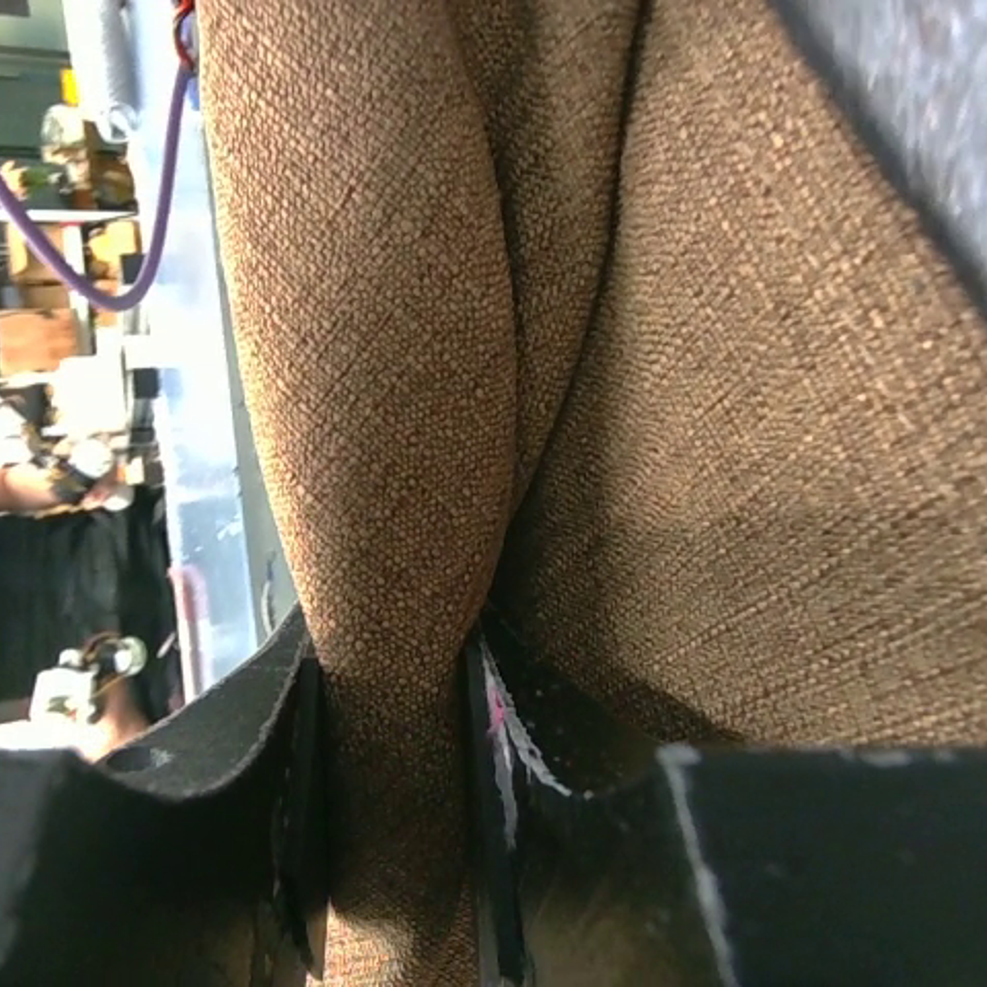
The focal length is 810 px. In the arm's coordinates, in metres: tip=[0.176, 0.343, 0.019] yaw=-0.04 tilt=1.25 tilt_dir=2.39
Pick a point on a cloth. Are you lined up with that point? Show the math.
Cloth: pixel (611, 354)
Spot straight below the gripper: (465, 598)
Error right in the image: about 0.046 m
Error up in the image: about 0.046 m
Image right, in the arm's axes = (cos(yaw), sin(yaw)) = (cos(-0.04), sin(-0.04)) = (0.999, -0.040)
Image up, in the arm's axes = (-sin(yaw), cos(yaw)) = (0.040, 0.999)
Move = error right * image right + error up * image up = 0.046 * (0.999, -0.040) + 0.046 * (0.040, 0.999) = (0.048, 0.044) m
New position = tip + move = (0.176, 0.343) + (0.048, 0.044) = (0.224, 0.387) m
Length of the move = sqrt(0.048^2 + 0.044^2) = 0.065 m
Lined up (within 0.02 m)? 0.065 >= 0.02, so no
